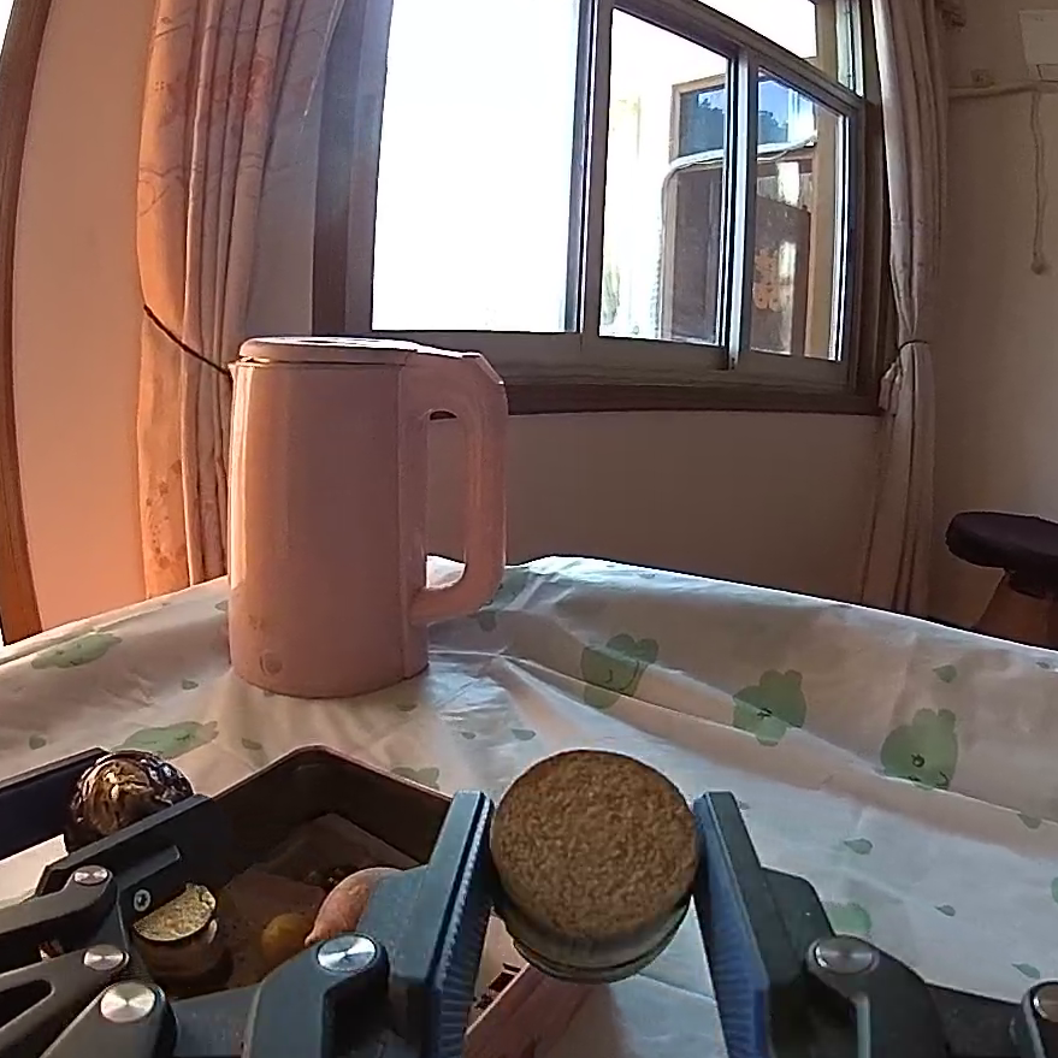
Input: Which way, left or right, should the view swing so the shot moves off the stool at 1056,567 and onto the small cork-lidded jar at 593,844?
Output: Left
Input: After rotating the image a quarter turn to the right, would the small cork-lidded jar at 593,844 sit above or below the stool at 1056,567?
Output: Above
